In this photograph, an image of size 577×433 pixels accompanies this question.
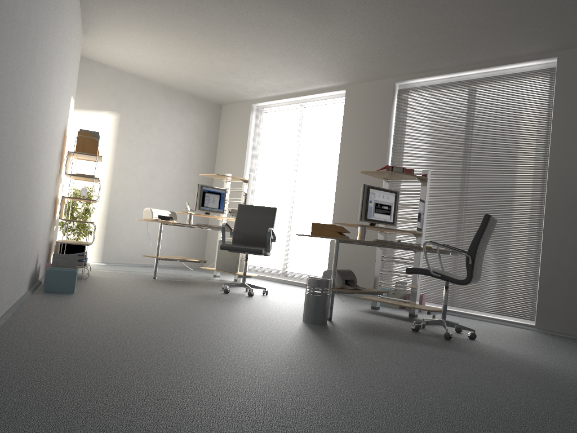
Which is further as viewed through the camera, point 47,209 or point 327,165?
point 327,165

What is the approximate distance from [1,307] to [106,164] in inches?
194

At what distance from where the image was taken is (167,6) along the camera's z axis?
17.4 feet

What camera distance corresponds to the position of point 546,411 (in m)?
2.33

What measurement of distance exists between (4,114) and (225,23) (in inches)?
145

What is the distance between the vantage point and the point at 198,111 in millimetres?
8773

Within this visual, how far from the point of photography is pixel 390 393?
2.35 meters

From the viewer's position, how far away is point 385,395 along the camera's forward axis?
2.30 m

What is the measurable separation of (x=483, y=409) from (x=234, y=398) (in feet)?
3.70

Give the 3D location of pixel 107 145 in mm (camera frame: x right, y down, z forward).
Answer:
(-2740, -1081, 7581)

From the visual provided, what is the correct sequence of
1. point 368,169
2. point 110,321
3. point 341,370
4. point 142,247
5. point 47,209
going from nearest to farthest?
point 341,370 → point 110,321 → point 47,209 → point 368,169 → point 142,247

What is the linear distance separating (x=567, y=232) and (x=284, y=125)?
4627mm

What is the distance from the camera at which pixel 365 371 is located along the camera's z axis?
2.72 m

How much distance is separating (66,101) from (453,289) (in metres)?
4.83

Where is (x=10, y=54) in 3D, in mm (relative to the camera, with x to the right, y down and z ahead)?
(-1306, -761, 2346)

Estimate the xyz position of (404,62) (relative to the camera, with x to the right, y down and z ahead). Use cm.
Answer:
(144, -189, 616)

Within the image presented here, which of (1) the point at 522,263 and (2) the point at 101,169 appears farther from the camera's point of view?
(2) the point at 101,169

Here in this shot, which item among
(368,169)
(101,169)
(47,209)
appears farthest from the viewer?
(101,169)

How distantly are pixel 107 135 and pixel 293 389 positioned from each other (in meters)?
6.33

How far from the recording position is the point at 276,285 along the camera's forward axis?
7.20 metres

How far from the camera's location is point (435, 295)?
6.08m

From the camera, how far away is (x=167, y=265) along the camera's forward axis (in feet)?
27.7

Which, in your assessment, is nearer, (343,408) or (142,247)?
(343,408)
